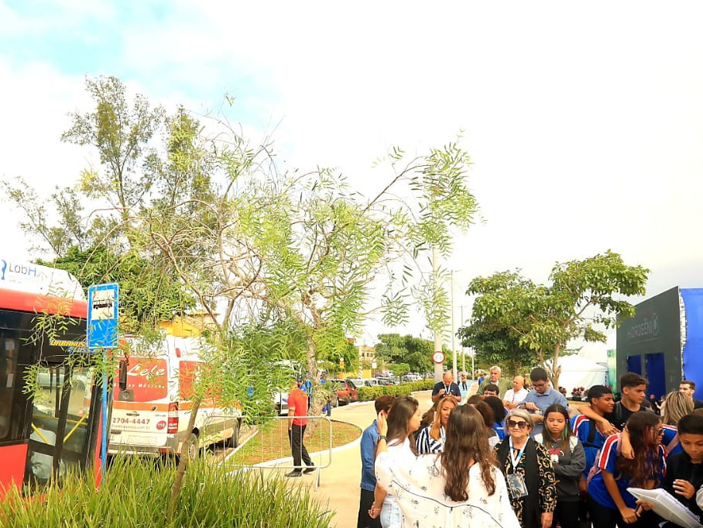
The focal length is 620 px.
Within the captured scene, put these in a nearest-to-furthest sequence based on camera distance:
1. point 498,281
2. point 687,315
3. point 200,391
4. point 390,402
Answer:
point 200,391 < point 390,402 < point 687,315 < point 498,281

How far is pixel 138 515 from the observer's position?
402 cm

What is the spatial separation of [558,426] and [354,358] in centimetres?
214

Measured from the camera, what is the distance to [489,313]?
27486mm

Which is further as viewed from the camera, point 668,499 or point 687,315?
point 687,315

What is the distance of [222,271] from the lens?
14.6ft

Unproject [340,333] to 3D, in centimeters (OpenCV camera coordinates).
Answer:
(-8, 46, 403)

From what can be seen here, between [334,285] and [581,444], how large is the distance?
114 inches

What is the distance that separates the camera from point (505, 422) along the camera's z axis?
5859mm

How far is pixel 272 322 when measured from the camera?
14.2 ft

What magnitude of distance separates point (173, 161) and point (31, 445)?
370cm

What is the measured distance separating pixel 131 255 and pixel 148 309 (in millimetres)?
501

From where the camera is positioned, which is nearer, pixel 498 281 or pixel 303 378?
pixel 303 378

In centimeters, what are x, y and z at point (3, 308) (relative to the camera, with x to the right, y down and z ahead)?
(-361, 45, 590)

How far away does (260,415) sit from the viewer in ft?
13.2

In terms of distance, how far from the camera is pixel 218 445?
14.3m

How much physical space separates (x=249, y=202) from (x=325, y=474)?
7.98 meters

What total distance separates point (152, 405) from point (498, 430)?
6.53 metres

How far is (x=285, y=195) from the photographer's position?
4.37m

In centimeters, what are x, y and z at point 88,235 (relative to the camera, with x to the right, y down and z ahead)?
(-231, -26, 516)

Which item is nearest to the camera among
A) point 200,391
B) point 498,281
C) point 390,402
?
point 200,391

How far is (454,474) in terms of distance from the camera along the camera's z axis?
3.18 metres

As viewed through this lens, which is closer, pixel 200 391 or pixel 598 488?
pixel 200 391
